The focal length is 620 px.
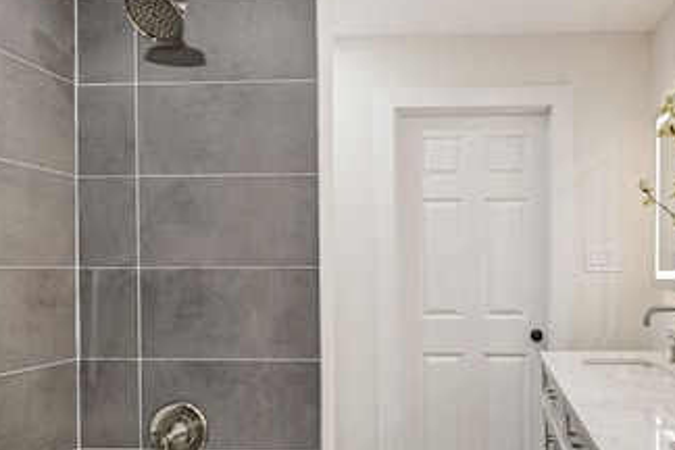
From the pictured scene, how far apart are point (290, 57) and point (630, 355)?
1712 millimetres

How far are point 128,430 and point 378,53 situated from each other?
6.65 feet

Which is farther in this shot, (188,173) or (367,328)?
(367,328)

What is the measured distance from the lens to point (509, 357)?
303 centimetres

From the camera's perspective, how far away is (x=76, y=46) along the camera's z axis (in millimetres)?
2340

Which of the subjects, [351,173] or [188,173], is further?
[351,173]

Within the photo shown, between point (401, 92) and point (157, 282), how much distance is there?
152 cm

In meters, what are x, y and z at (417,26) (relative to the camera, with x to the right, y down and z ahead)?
(0.39, -0.93, 3.00)

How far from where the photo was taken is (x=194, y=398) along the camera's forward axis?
2.16 m

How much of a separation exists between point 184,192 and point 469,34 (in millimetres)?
1641

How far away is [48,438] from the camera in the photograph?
6.89 ft

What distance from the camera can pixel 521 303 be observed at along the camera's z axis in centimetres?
303

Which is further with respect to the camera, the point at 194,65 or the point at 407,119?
the point at 407,119

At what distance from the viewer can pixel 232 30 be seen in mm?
2224

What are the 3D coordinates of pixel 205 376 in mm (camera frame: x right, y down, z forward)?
(-428, 513, 2157)

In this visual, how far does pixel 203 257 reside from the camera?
2.19 metres

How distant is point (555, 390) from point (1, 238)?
1.77 meters

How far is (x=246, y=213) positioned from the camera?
2.17 meters

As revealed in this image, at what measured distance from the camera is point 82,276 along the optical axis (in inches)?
89.6

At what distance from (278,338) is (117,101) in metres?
0.96

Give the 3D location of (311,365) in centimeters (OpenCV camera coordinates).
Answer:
(-8, 47, 208)
